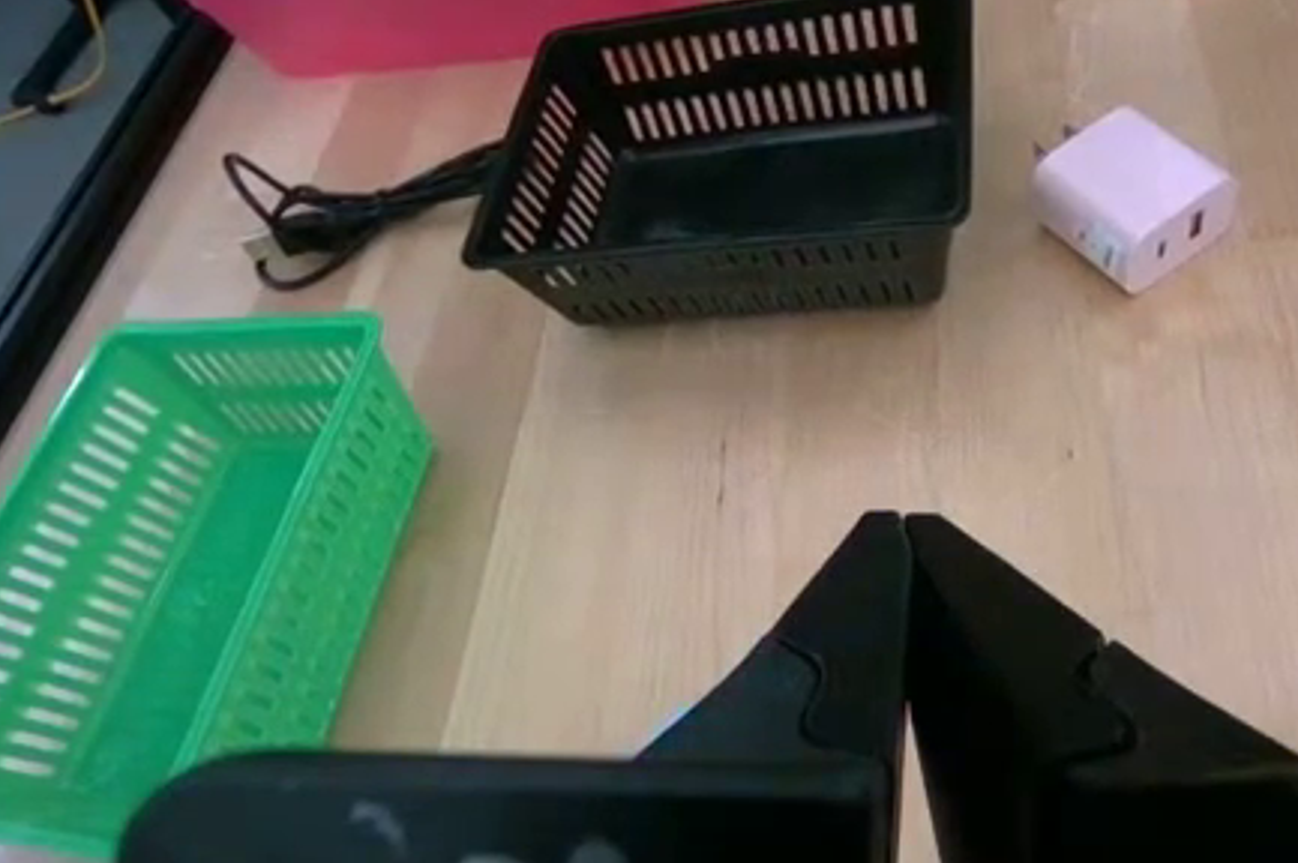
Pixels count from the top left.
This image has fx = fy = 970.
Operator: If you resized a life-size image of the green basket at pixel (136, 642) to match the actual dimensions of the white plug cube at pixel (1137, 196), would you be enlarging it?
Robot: No
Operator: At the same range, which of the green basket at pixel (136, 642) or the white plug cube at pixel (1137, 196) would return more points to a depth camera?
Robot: The green basket
